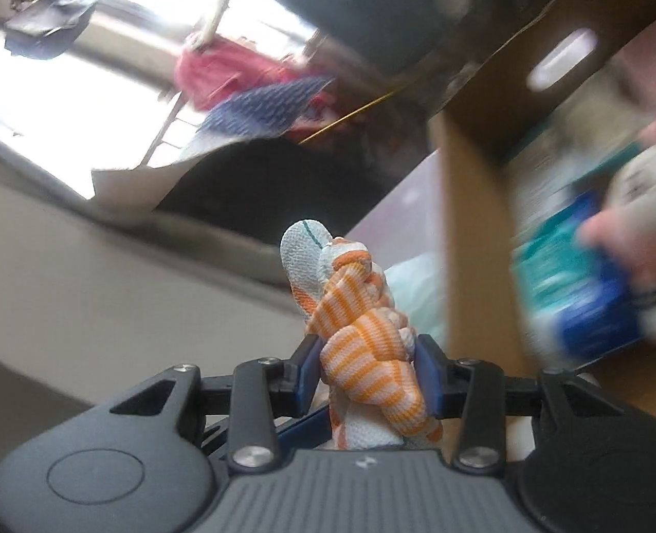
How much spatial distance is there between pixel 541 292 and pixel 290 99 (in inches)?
39.69

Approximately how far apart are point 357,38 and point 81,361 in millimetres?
1327

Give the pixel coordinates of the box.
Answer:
(468,228)

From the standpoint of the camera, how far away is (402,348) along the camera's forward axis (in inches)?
4.86

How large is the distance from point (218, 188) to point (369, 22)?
2.686ft

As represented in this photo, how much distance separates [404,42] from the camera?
1239 millimetres

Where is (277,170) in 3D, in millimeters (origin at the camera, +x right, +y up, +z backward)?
(-153, 285, -1113)

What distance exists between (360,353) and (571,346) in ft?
0.694

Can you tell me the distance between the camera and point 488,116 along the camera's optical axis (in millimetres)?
386

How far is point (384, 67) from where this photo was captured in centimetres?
134.7

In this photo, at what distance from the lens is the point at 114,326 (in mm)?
653

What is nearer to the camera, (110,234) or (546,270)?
(546,270)

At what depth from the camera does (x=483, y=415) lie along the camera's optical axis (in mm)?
69

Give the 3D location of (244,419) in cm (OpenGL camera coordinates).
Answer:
(-1.7, -3.1, -7.2)

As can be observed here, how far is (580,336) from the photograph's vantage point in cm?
23.5

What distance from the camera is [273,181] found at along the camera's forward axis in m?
1.090

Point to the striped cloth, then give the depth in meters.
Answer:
(370,351), 0.124 meters

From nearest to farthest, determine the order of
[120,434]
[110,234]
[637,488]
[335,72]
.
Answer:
[637,488] < [120,434] < [110,234] < [335,72]

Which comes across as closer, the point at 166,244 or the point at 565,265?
the point at 565,265
